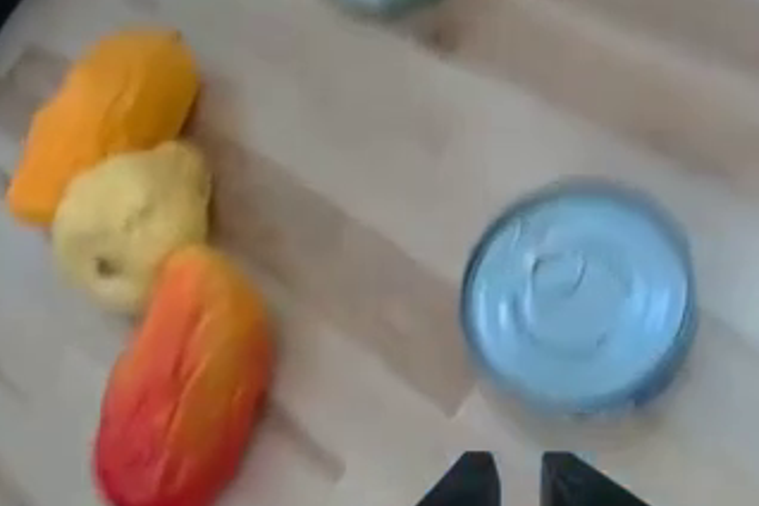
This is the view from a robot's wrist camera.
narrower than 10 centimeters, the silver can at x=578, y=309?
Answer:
Yes
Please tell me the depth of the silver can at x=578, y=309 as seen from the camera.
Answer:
Its depth is about 0.284 meters.
